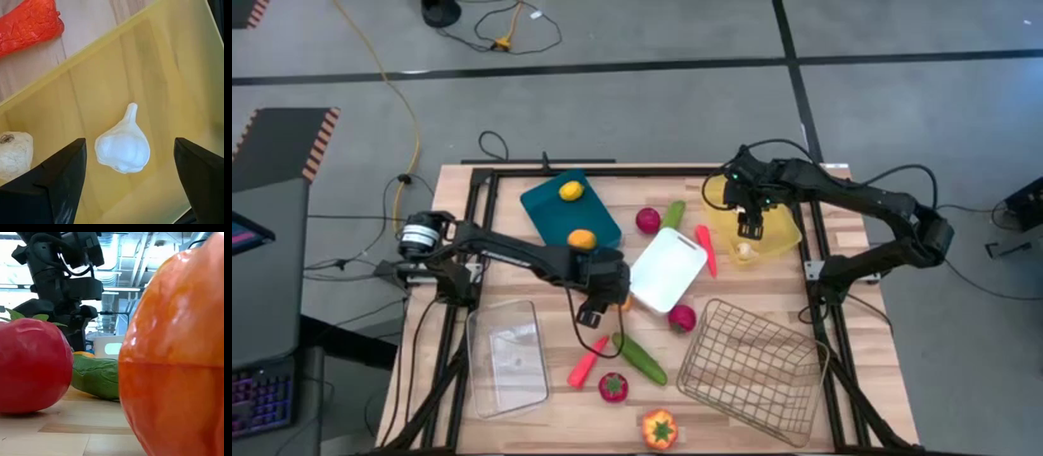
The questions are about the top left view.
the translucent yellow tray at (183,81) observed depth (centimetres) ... 25.5
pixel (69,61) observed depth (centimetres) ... 20.9
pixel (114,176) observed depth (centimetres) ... 24.5
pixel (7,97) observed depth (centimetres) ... 19.7
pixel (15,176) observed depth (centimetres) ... 17.4
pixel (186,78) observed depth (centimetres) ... 25.4
